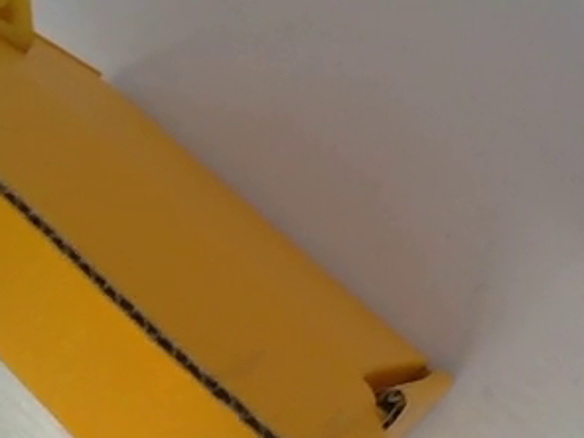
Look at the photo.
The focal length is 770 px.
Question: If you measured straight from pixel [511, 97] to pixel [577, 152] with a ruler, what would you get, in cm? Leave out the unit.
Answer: 2.5

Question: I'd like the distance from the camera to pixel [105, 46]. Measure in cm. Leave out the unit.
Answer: 27.4

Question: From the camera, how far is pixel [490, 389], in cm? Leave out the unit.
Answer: 21.1

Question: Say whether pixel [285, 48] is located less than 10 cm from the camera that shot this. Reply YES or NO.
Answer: NO.

